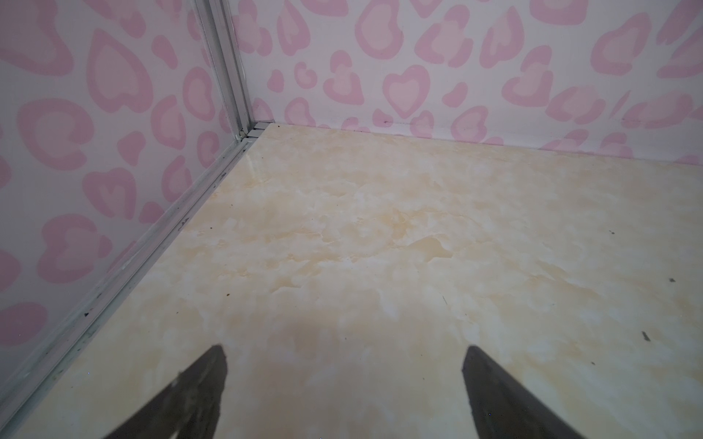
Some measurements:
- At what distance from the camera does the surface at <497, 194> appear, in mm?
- Roughly 311 millimetres.
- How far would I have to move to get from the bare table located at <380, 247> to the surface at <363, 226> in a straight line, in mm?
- Best guess: 32 millimetres.
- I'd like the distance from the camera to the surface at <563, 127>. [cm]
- Looks like 39.0 centimetres.
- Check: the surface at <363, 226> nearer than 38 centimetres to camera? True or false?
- True.
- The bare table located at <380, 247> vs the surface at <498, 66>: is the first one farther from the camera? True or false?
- False.
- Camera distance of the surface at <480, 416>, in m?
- The surface at <480, 416> sits about 0.082 metres away.
